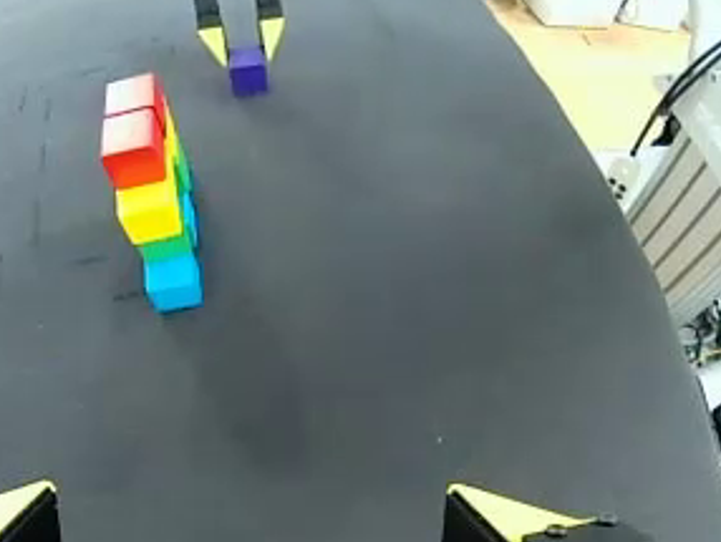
### Checking: how far is point [417, 13] from my camera right now?
A. 297 mm
B. 515 mm
C. 891 mm
D. 1543 mm
B. 515 mm

### How far is point [505, 205] from where the picture was taken?
A. 217 mm
B. 392 mm
B. 392 mm

### Distance of point [543, 281] relative to point [291, 492]?
A. 220 mm
B. 126 mm
C. 73 mm
A. 220 mm

### What distance is point [598, 278] from the camera at?
A. 1387 mm
B. 366 mm
C. 713 mm
D. 2700 mm
B. 366 mm

### How far back from the lens is point [543, 281]?
A. 362 mm
B. 179 mm
A. 362 mm

### i need the depth for point [568, 51]
A. 1737 mm
B. 2683 mm
C. 1125 mm
A. 1737 mm

### Is point [417, 69] set back farther from the camera than point [291, 492]?
A. Yes
B. No
A. Yes

